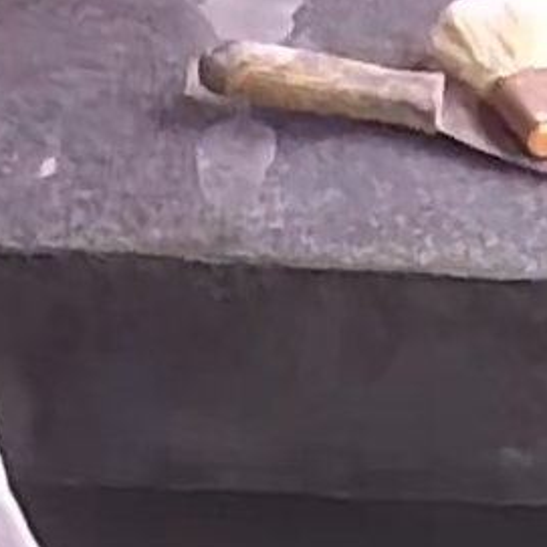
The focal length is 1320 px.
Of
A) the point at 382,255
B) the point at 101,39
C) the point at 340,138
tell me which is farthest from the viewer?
the point at 101,39

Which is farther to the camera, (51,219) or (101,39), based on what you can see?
(101,39)

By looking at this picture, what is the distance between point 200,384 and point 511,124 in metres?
0.173

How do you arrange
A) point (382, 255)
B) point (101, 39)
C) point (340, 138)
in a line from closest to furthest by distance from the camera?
point (382, 255) < point (340, 138) < point (101, 39)

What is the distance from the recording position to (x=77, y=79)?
59.7 cm

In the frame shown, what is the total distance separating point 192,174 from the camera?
55.0cm

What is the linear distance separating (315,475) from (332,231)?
0.426ft

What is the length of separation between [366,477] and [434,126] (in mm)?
160

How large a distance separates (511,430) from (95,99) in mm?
232

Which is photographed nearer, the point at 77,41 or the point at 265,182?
the point at 265,182

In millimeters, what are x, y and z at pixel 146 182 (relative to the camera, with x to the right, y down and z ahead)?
(-52, -37, 546)

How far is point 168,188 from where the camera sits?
0.543 m

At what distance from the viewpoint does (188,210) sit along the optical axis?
534 millimetres

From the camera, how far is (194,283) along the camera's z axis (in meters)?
0.523

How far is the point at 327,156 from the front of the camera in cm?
55.9

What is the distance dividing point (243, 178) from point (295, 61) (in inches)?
2.19

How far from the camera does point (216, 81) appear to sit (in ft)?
1.875

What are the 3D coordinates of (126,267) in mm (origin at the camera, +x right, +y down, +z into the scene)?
(-57, -2, 522)

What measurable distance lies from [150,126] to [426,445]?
18.3 cm

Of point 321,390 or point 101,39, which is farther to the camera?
point 101,39

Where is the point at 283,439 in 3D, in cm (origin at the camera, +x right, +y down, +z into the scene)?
(0.4, 7.3, 58.0)

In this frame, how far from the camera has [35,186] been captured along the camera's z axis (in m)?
0.550

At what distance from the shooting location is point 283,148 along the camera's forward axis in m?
0.563
